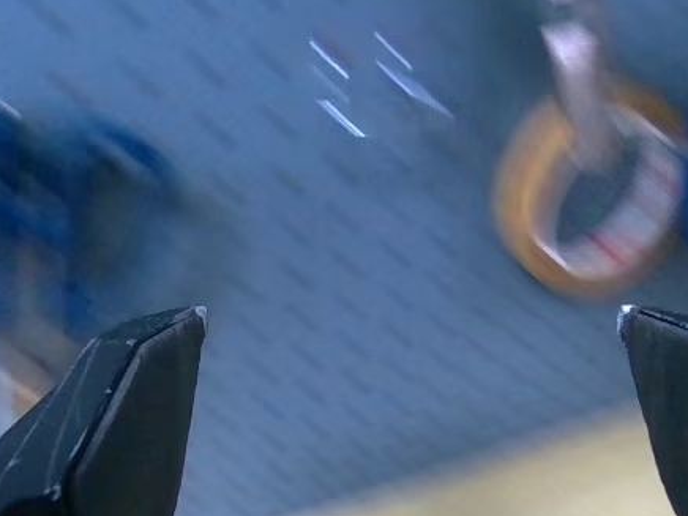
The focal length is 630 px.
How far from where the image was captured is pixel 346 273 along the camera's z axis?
0.951ft

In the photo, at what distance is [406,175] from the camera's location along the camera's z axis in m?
0.274

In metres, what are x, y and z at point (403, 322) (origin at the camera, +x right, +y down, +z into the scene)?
(0.030, 0.033, 0.314)

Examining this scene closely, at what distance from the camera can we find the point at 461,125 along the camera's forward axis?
10.57 inches

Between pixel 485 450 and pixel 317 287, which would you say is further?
pixel 485 450

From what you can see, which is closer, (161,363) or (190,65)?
(161,363)

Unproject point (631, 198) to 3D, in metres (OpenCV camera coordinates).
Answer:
(0.148, -0.031, 0.314)

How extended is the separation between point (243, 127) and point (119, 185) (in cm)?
5.2

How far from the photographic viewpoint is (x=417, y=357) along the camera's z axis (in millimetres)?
329

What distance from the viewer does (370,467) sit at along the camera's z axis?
0.359 m

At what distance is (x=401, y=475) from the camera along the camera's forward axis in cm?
37.1

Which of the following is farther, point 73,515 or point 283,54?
point 283,54

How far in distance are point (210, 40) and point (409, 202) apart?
0.357ft

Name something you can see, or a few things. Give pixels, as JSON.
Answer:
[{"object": "yellow roll", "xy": [590, 202]}]

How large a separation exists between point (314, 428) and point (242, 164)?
0.154m

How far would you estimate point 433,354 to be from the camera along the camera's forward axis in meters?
0.332

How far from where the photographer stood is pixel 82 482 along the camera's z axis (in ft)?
0.209

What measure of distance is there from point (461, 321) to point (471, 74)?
0.129 m
